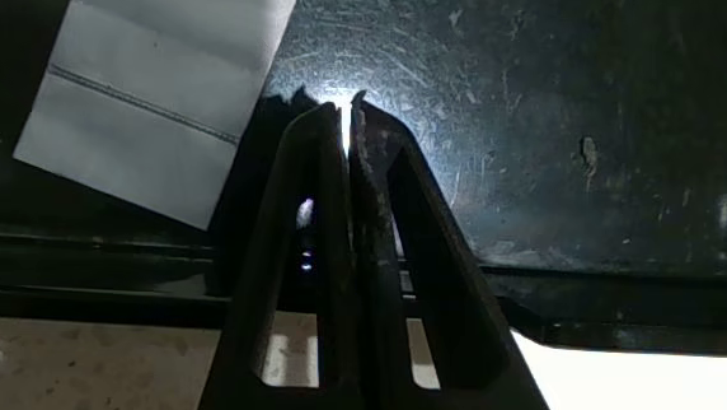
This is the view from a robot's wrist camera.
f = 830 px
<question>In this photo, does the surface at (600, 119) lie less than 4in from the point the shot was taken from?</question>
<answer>Nope</answer>
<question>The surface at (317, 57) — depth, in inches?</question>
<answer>6.7</answer>
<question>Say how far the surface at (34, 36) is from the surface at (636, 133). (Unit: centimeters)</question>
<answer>12.7</answer>
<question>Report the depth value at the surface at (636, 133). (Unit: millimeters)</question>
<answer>181</answer>
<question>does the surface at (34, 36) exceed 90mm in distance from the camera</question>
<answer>Yep</answer>
